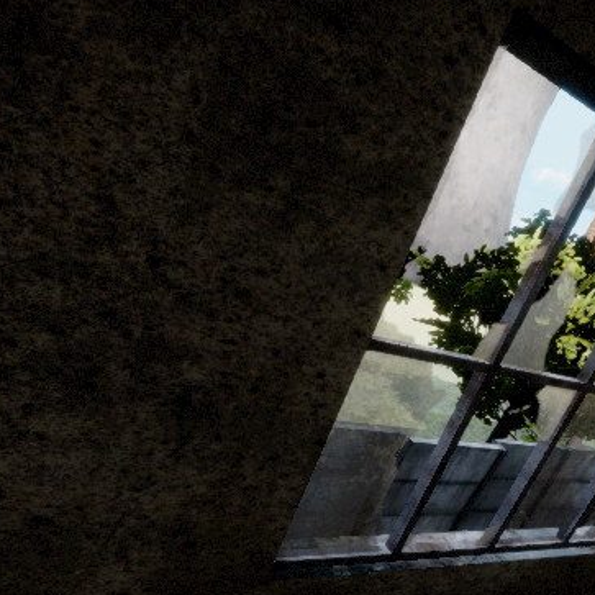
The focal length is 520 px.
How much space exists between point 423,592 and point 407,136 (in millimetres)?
2795

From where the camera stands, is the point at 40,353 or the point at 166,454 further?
the point at 166,454

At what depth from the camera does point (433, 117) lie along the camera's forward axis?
2048 mm

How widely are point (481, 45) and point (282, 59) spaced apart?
78cm

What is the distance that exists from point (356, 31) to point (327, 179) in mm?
442

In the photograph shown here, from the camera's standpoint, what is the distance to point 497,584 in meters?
3.69

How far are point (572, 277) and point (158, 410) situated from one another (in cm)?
1389

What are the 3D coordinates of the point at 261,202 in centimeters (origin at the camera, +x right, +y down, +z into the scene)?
(-13, -31, 182)

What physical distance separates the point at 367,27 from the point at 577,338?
1344cm

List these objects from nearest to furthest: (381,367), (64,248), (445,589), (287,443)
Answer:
1. (64,248)
2. (287,443)
3. (445,589)
4. (381,367)

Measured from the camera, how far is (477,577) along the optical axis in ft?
11.5

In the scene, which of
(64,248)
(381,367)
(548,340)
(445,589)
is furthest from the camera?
(381,367)

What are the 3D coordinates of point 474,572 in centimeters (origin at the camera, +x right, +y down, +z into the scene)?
(120, 187, 347)

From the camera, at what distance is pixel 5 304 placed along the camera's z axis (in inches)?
59.4

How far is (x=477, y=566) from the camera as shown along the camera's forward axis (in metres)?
3.45

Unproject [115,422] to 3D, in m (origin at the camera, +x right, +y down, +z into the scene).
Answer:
(-0.66, 0.45, 1.81)

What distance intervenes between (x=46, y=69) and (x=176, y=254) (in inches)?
24.2

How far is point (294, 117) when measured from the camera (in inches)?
70.1

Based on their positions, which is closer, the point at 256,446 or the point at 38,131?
the point at 38,131

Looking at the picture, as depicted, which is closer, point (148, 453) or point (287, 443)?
point (148, 453)

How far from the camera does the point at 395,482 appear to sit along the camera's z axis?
10246mm

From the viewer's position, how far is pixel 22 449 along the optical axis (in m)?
1.67

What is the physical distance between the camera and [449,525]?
11.9 metres
